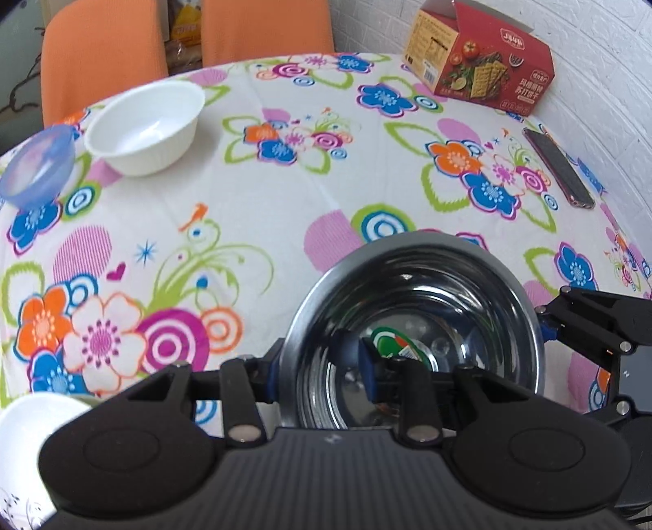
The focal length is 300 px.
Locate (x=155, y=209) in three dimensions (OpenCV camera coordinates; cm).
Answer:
(-14.3, -4.8, 20.7)

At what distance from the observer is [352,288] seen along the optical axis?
0.136m

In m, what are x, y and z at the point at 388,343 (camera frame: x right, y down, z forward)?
(0.028, 0.039, 0.160)

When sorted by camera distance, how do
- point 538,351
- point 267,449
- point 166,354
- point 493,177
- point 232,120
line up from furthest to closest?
1. point 493,177
2. point 232,120
3. point 166,354
4. point 538,351
5. point 267,449

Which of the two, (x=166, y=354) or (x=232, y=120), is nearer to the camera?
(x=166, y=354)

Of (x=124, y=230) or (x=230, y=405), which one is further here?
(x=124, y=230)

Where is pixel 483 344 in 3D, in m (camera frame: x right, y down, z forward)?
(0.085, 0.042, 0.157)

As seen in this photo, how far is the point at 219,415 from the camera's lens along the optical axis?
15.1cm

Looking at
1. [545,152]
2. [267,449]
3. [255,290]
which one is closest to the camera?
[267,449]

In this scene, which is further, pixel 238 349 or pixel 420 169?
pixel 420 169

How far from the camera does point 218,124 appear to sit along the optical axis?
0.265 meters

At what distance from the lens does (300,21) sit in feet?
2.067

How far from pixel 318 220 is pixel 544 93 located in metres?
0.522

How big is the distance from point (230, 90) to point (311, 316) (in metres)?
0.313

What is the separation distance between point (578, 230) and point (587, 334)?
265 mm

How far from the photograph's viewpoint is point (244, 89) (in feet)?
0.998

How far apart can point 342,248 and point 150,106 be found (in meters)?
0.236

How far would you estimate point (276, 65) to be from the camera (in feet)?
1.131

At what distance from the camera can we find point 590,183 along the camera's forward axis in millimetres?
368

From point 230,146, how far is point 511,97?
17.60 inches

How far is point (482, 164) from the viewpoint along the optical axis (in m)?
0.310

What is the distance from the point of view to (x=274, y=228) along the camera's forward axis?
0.711 ft

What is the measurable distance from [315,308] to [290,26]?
0.863 meters
